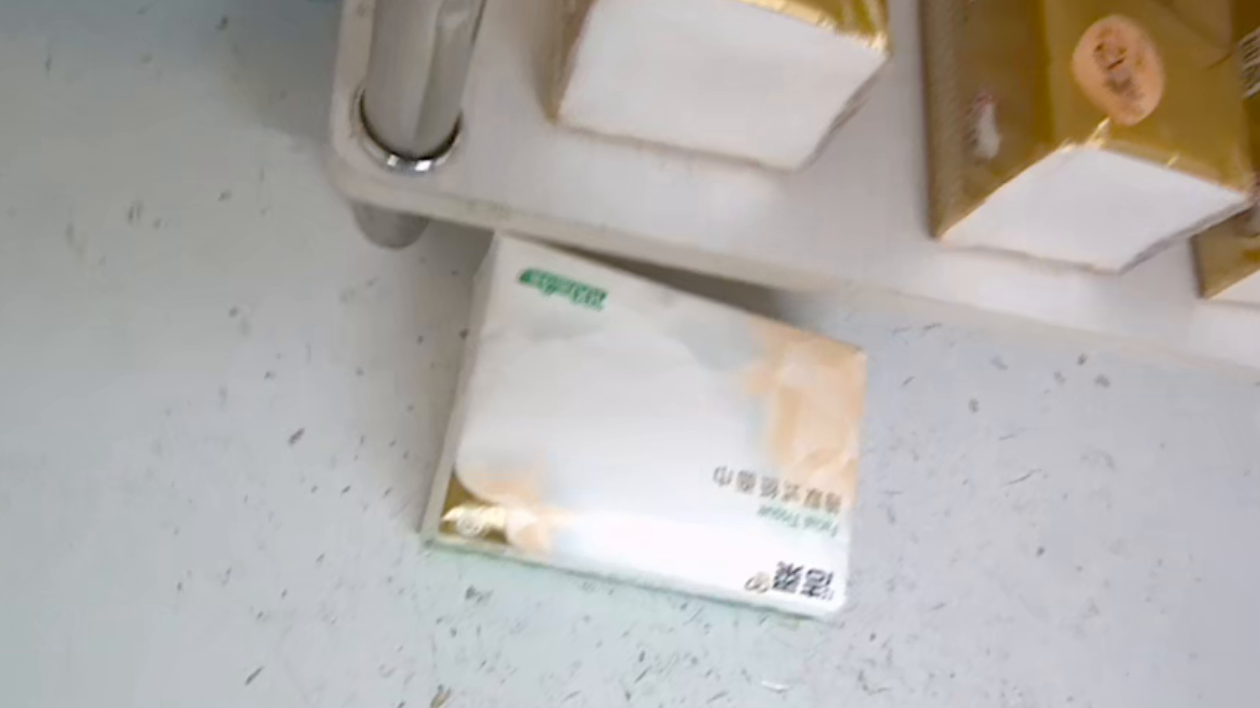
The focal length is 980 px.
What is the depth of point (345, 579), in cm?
31.1
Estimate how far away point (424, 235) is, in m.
0.34
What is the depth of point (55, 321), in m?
0.29
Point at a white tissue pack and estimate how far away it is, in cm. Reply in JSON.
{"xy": [652, 449], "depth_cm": 30.1}
